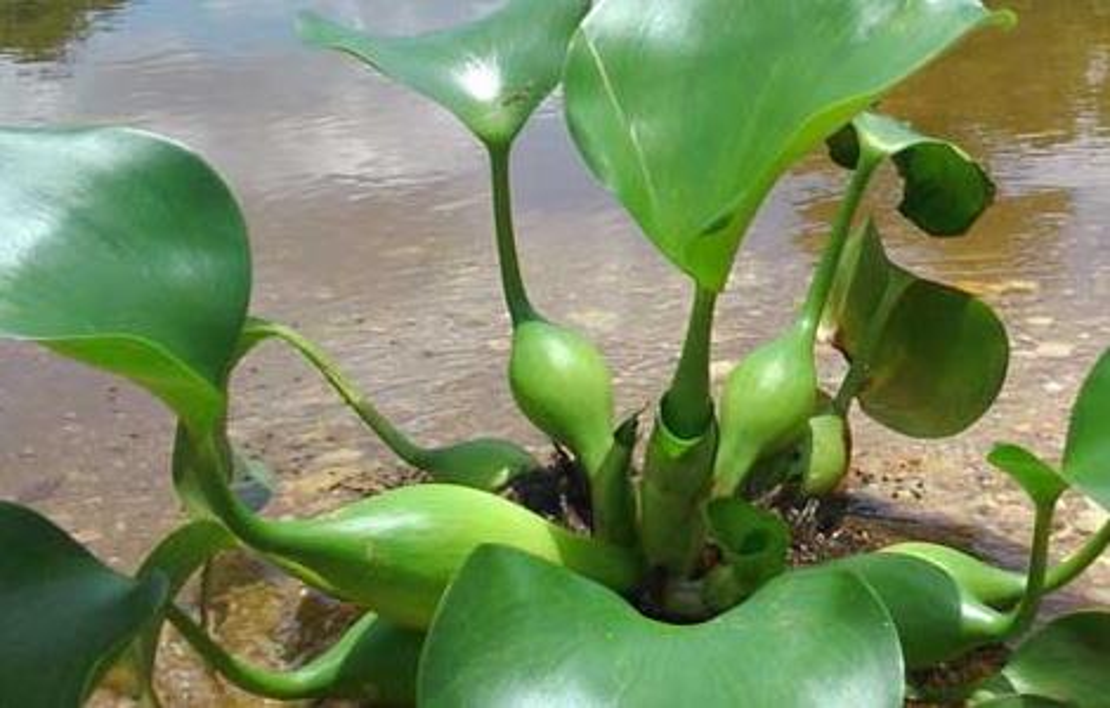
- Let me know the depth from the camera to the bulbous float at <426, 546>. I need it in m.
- About 0.692 m.
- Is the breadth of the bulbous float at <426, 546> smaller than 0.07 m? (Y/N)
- Y.
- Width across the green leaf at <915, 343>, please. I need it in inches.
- About 2.2 in.
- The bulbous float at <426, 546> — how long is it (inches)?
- About 3.5 in.
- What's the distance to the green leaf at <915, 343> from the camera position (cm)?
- About 81.7 cm.
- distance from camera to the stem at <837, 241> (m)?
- About 0.791 m.
